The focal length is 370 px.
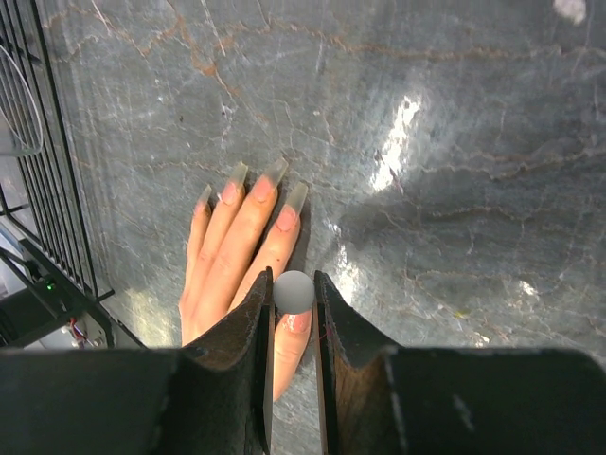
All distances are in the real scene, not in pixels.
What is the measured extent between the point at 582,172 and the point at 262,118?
0.382ft

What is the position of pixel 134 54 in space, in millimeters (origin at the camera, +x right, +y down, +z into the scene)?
(-89, -93, 196)

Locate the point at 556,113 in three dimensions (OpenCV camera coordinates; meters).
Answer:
(0.069, -0.031, 0.099)

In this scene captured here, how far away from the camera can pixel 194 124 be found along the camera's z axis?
0.190m

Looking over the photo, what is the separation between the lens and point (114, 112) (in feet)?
0.758

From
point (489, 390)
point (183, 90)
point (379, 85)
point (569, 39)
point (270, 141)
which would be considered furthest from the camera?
point (183, 90)

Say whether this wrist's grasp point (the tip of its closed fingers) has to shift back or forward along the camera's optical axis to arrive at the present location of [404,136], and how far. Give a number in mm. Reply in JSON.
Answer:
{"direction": "back", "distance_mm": 22}

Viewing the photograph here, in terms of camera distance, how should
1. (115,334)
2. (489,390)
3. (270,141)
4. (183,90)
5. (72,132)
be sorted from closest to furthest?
(489,390)
(270,141)
(183,90)
(72,132)
(115,334)

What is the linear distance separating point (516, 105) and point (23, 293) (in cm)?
50.7

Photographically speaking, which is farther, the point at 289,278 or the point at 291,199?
the point at 291,199

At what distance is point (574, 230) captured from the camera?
108mm

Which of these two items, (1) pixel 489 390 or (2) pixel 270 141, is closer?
(1) pixel 489 390

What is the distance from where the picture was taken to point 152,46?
18.5 cm

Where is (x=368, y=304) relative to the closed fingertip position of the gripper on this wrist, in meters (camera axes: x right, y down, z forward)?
(0.032, 0.014, 0.019)

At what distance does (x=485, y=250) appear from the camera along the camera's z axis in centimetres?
12.6

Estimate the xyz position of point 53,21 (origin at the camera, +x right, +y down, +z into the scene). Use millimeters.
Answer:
(-155, -130, 230)

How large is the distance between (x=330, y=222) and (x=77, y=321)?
1.439 feet

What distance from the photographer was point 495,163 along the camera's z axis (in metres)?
0.113

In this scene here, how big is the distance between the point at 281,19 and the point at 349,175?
0.208 feet

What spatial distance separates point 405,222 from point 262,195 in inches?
2.52

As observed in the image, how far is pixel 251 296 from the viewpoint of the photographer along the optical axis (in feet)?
0.380

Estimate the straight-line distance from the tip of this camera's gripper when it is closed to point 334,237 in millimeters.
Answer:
28

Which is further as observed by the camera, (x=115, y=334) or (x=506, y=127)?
(x=115, y=334)

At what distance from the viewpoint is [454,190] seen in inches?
4.88

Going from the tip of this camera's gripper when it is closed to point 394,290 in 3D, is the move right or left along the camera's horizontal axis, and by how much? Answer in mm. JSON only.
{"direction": "right", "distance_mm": 41}

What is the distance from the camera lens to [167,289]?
289 mm

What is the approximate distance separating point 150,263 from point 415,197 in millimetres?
224
